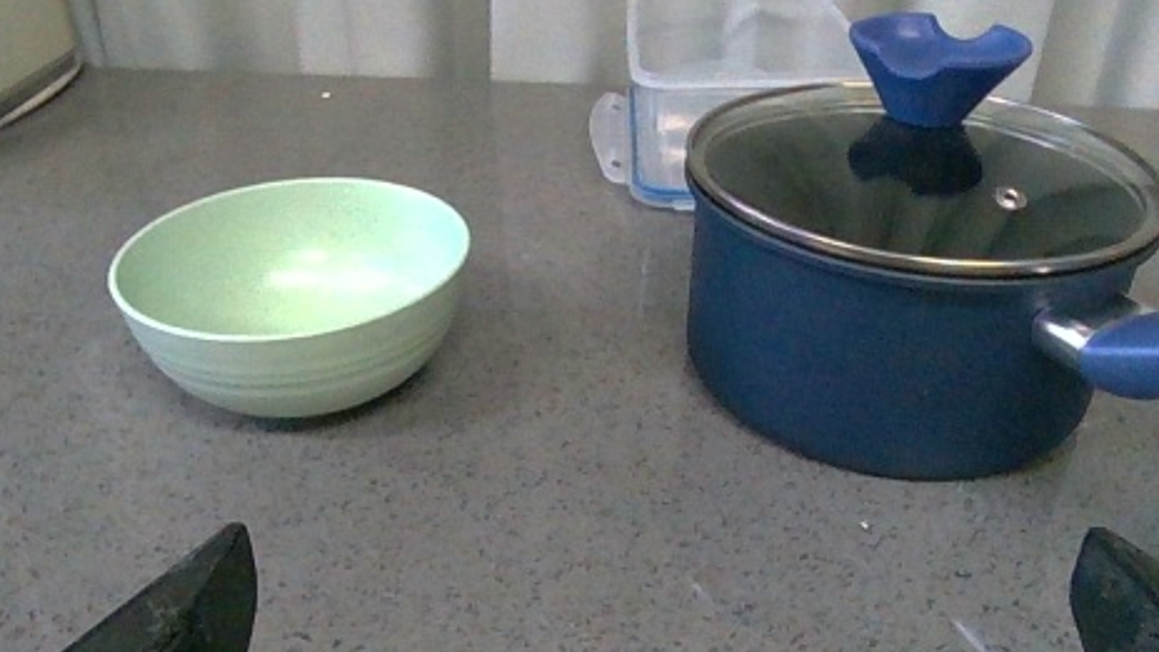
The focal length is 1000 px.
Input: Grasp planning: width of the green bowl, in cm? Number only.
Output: 12.4
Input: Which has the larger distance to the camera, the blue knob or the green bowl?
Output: green bowl
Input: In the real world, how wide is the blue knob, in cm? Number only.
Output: 4.8
